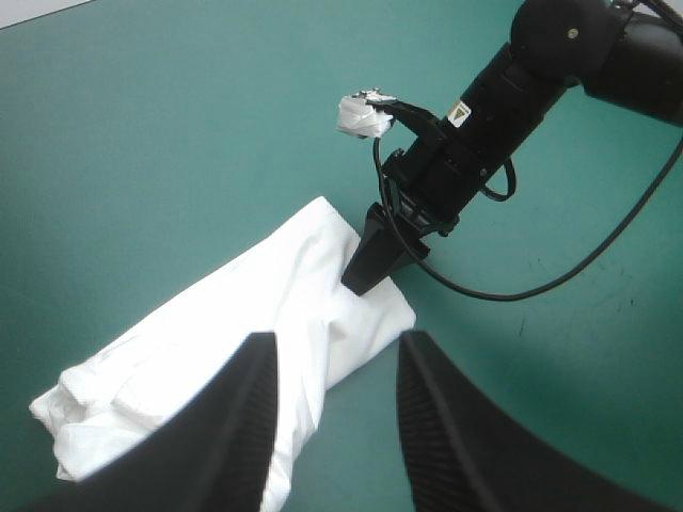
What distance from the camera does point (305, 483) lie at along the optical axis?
15.69 inches

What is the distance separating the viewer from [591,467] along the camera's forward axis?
44.7 centimetres

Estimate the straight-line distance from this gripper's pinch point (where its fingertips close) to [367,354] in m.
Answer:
0.332

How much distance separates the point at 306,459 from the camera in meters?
0.406

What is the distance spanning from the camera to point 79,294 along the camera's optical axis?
0.424m

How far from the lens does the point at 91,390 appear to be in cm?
38.5

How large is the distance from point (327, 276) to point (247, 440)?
1.215ft

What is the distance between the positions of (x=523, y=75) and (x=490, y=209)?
0.763 ft

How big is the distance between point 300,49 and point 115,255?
296 millimetres

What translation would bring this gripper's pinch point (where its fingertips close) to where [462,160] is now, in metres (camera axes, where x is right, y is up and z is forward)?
(0.084, 0.079, 0.241)

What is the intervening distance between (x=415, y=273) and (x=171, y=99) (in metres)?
0.291

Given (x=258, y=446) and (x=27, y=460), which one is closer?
(x=258, y=446)

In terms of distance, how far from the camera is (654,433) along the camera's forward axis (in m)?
0.472

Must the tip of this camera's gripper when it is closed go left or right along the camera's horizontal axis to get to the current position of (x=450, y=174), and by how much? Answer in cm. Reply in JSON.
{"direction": "right", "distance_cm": 7.8}

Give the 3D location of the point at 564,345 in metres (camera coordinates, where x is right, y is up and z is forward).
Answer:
(0.209, -0.107, 0.491)

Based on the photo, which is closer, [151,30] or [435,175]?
[435,175]

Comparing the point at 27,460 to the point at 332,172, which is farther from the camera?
the point at 332,172

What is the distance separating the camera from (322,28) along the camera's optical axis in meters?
0.600

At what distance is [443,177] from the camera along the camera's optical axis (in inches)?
14.60

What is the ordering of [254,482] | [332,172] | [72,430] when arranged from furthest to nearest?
1. [332,172]
2. [72,430]
3. [254,482]

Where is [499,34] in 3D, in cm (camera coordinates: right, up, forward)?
(20.0, 24.0, 65.3)

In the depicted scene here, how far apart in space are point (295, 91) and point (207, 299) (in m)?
0.242

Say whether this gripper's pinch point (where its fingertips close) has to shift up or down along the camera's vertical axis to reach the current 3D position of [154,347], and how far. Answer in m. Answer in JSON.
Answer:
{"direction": "down", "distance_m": 0.060}

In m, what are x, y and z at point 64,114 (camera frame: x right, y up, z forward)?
(-0.251, 0.106, 0.490)

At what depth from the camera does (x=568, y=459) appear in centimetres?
7.1

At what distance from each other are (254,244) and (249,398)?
390 mm

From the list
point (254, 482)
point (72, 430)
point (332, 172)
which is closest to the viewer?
point (254, 482)
